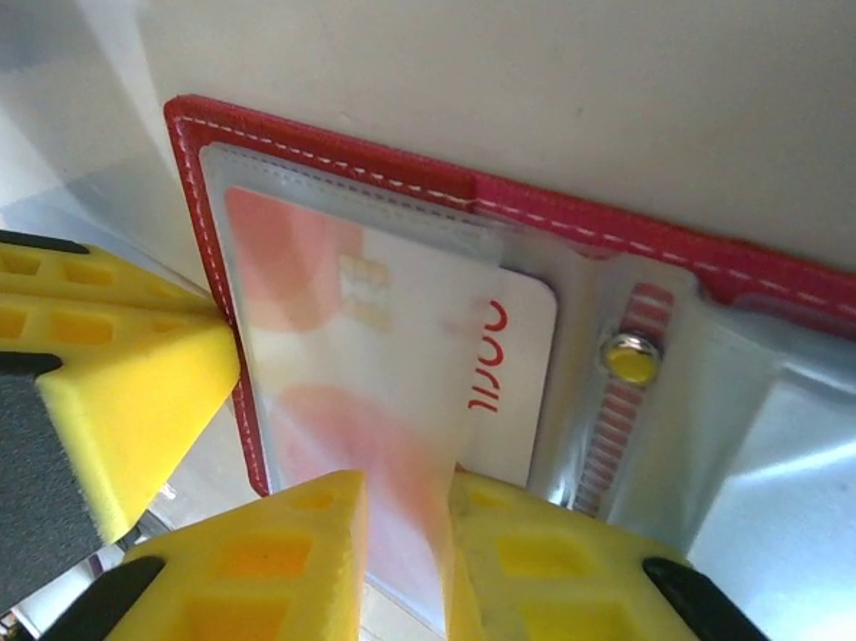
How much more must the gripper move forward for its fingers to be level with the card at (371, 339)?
0.9 cm
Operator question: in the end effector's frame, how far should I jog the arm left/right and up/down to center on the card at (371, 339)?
left 0.5 cm / up 2.5 cm
